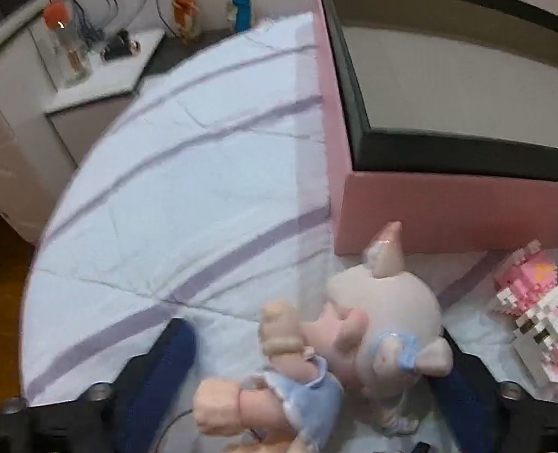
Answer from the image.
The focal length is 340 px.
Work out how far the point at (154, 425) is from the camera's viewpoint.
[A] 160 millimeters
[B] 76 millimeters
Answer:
B
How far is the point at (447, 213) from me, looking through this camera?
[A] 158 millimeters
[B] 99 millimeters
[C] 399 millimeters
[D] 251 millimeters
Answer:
B
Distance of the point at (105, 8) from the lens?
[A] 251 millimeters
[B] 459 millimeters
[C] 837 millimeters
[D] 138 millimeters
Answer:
C
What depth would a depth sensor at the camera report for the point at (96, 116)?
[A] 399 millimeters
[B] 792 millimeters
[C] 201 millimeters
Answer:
B
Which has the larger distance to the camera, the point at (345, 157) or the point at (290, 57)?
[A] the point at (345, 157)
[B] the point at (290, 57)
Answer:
B
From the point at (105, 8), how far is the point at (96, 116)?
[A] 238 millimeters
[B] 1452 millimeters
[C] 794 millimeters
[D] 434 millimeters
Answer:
D
